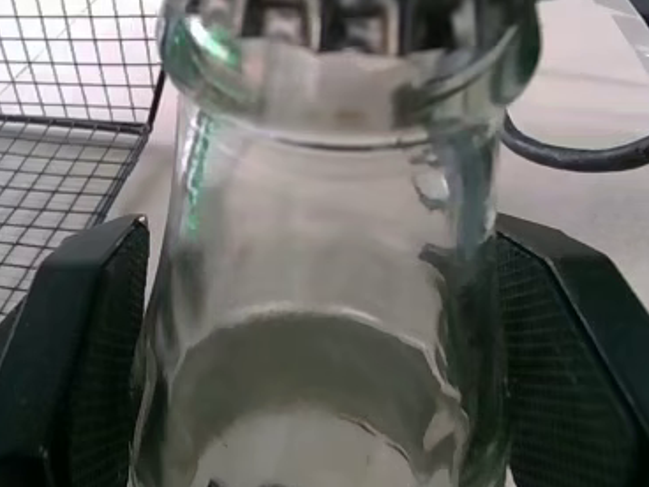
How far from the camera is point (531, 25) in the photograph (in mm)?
67

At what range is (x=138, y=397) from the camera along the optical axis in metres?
0.081

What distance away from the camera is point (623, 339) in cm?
7.0

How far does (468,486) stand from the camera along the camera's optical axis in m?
0.082

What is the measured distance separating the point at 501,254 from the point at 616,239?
218mm

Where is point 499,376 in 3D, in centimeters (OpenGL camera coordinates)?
(2.0, -1.5, -8.3)

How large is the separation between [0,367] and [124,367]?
17 mm

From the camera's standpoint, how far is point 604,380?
67 mm

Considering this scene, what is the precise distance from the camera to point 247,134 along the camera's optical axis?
0.070m

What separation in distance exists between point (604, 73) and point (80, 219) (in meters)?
0.293

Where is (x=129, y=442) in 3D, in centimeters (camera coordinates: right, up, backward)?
(-2.3, -2.4, -8.2)

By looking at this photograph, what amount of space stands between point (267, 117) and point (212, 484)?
4.2cm

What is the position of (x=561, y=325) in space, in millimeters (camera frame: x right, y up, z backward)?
(24, -8, -74)

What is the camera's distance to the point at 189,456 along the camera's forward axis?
80mm

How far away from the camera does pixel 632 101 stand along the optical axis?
1.229ft

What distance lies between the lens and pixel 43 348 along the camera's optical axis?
0.217ft
